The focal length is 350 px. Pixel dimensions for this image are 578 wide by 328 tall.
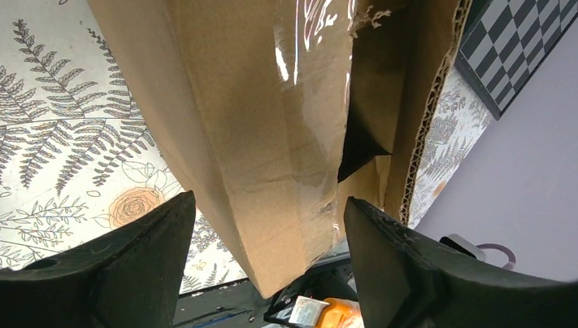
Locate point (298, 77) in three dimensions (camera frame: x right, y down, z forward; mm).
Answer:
(3, -25, 102)

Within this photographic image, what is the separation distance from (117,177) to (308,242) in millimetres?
136

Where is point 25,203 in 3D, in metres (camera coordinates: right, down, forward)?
(-0.154, 0.023, 0.198)

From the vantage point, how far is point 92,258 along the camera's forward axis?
0.080m

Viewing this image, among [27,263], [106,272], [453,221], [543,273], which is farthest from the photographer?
[453,221]

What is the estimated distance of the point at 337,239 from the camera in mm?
199

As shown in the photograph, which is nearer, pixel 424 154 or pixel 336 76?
pixel 336 76

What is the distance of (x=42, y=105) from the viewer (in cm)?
17.4

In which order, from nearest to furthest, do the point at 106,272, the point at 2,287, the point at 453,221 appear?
the point at 2,287 → the point at 106,272 → the point at 453,221

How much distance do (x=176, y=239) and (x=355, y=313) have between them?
0.536ft

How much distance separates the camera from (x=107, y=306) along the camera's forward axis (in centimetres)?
6.8

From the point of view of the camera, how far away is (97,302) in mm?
64

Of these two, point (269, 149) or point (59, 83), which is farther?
point (59, 83)

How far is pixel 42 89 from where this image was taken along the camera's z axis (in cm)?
17.1

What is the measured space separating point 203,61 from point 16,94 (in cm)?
14.0

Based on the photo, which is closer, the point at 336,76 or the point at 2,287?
the point at 2,287

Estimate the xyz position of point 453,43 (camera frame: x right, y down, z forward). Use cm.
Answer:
(4.1, -3.0, 8.9)

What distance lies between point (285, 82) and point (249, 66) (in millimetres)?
14

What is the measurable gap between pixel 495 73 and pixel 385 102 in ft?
1.352

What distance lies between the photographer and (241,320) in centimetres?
46.0

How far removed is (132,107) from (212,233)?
157 millimetres

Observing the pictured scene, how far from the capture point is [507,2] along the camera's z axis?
38.9 centimetres

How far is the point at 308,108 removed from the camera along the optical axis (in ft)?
0.370
